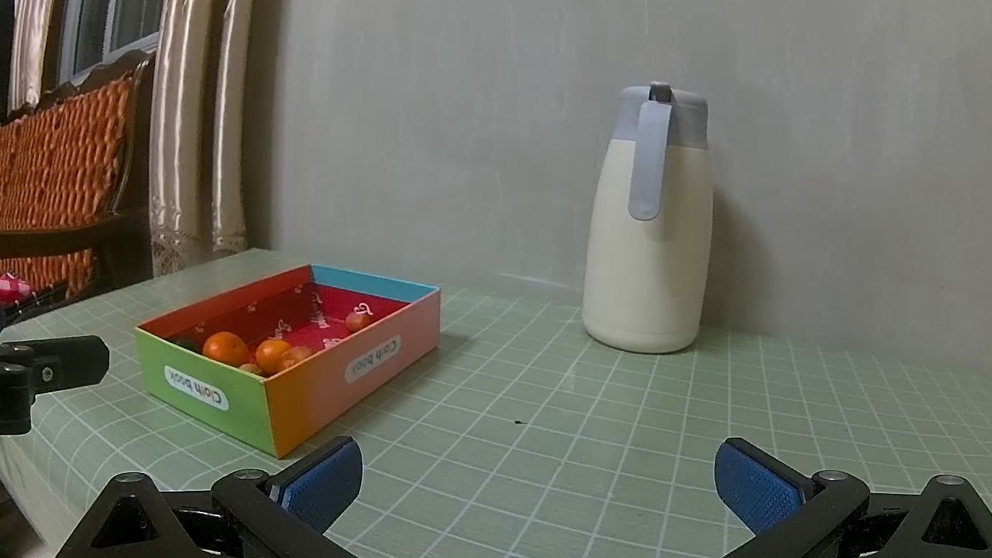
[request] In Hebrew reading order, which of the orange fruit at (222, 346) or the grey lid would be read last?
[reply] The orange fruit
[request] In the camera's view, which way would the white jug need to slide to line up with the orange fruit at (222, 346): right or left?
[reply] Left
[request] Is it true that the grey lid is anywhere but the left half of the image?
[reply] Yes
